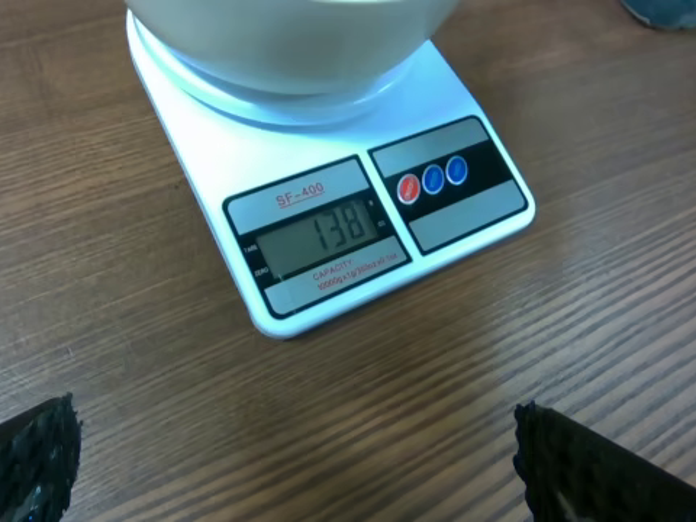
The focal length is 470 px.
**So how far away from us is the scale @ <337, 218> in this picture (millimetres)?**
205 mm.

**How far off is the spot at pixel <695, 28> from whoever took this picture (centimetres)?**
36.9 cm.

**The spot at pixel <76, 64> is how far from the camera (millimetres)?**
226 mm.

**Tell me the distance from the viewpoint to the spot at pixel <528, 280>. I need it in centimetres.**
24.2 cm.

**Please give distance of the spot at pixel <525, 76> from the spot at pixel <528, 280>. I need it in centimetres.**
14.1 cm.

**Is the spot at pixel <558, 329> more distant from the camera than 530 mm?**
Nope.

